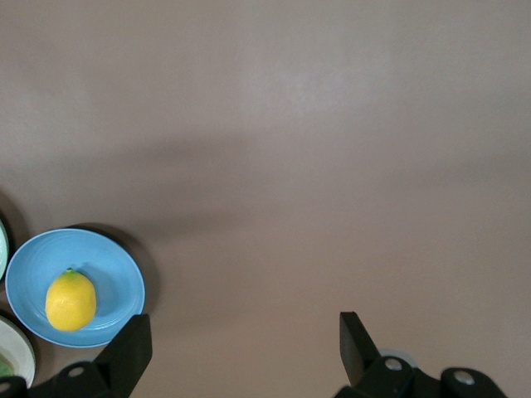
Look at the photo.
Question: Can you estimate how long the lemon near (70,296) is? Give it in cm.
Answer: 8.8 cm

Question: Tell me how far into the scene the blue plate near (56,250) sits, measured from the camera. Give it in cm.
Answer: 47.3 cm

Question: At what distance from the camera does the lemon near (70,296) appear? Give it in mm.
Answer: 443 mm

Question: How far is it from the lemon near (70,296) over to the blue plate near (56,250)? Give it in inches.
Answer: 3.0 in

